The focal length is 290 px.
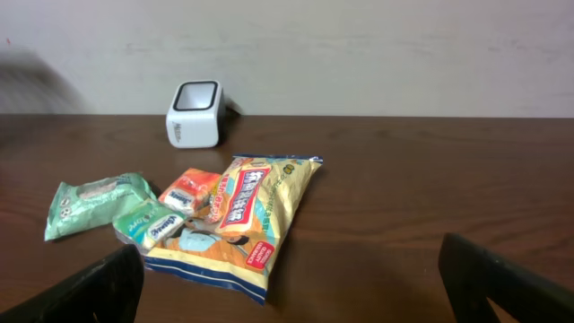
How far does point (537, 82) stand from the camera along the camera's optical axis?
0.532 metres

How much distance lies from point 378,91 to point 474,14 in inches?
7.60

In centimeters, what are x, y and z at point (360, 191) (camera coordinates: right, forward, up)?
(10.3, 39.1, -4.2)

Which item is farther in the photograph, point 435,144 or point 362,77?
point 362,77

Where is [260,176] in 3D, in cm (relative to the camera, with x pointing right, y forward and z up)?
(-2.8, 34.3, -1.9)

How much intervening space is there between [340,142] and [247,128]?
188 millimetres

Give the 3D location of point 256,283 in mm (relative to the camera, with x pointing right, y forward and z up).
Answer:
(-24, 249, -106)

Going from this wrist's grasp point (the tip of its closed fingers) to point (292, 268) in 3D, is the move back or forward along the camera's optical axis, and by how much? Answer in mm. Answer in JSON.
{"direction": "forward", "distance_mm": 197}

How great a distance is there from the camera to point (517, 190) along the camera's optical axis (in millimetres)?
379

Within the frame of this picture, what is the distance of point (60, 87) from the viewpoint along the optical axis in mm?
656

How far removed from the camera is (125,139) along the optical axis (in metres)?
0.565

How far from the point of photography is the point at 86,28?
572mm

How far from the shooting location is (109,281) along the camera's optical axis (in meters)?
0.076

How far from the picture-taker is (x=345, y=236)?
12.78 inches

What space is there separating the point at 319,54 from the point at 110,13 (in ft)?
1.332

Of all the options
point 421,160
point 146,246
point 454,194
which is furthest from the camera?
point 421,160

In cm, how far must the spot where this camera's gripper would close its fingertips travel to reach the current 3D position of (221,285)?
20.6

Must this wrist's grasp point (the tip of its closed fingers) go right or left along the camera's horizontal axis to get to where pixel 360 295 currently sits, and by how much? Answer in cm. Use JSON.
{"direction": "right", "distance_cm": 7.0}

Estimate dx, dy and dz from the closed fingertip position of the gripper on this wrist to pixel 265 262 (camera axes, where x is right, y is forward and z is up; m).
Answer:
(-0.017, 0.165, -0.057)

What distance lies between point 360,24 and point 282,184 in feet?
1.130

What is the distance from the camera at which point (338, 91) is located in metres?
0.582

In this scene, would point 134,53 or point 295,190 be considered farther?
point 134,53

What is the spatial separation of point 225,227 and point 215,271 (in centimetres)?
4.9

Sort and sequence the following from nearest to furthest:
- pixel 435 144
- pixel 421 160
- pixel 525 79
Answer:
pixel 421 160 → pixel 435 144 → pixel 525 79

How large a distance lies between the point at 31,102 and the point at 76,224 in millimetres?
550

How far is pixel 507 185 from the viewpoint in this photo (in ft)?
1.275

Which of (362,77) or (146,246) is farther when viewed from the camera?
(362,77)
